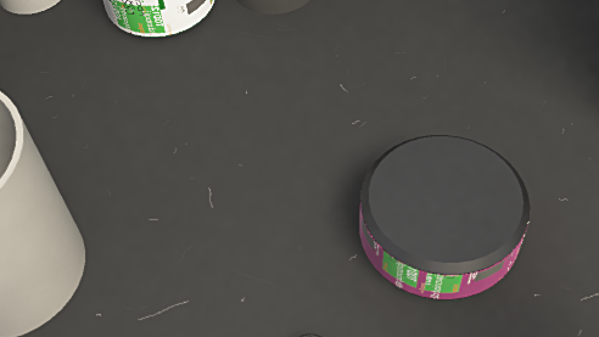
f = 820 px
Say the depth of the can at <442, 217>. Answer in a sentence.
I'd estimate 40.4 cm.
Range to pixel <291, 310>? Tell me briefly.
Depth: 41.6 cm.
Distance, the can at <442, 217> to pixel <354, 139>? Answer in a sentence.
I'd say 9.4 cm.
Let me know the depth of pixel <160, 3>. Answer in a sentence.
Pixel <160, 3> sits about 50.8 cm away.
What's the range from the camera to pixel <354, 139>? Tell me briefly.
Roughly 48.0 cm from the viewpoint.
Seen from the camera, which is farther off, pixel <380, 275> or pixel <387, 28>? Tell me briefly.
Pixel <387, 28>, by depth.
